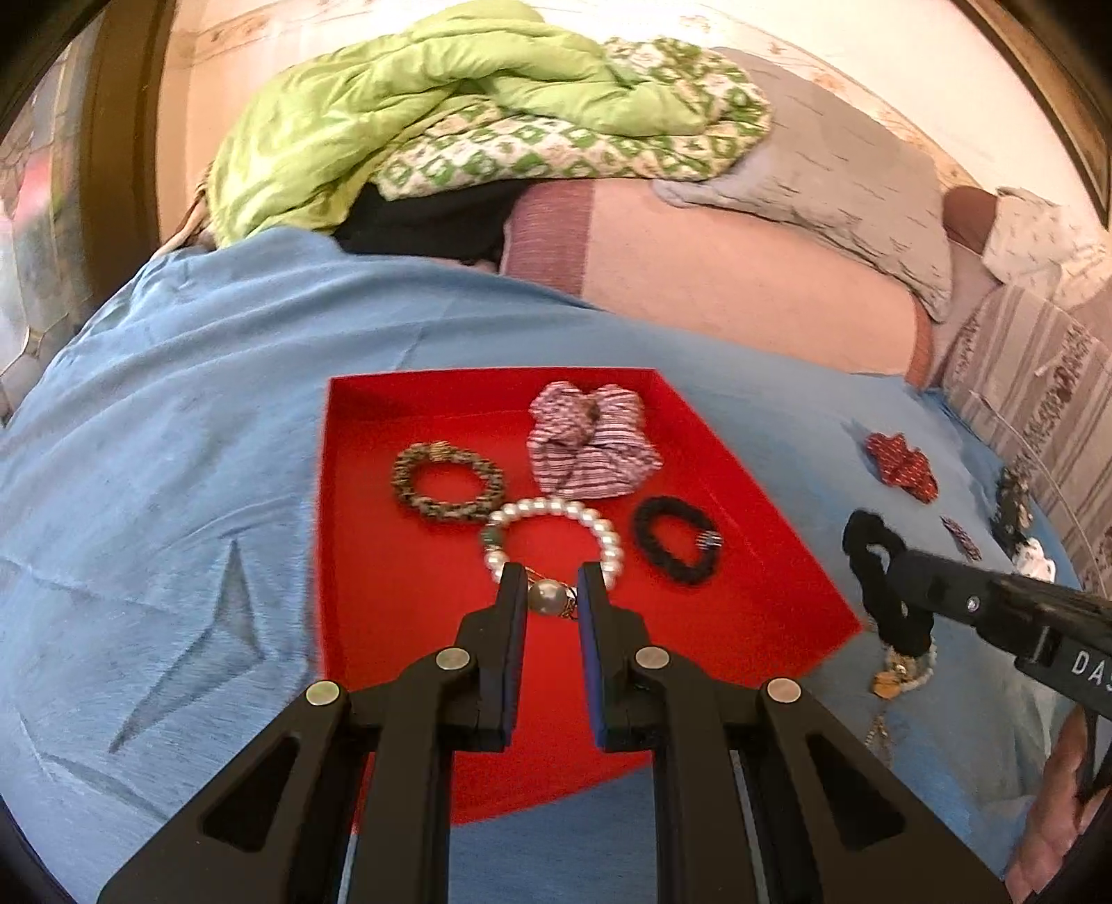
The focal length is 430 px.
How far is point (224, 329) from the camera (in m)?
0.287
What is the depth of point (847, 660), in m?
0.186
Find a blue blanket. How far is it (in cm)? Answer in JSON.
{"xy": [202, 387], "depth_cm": 23.4}
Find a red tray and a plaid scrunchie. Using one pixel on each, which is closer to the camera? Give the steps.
Red tray: pixel (399, 578), depth ≈ 18.3 cm
Plaid scrunchie: pixel (589, 447), depth ≈ 24.6 cm
Compare the depths: 18.3 < 24.6
Closer: red tray
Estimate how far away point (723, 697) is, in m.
0.071
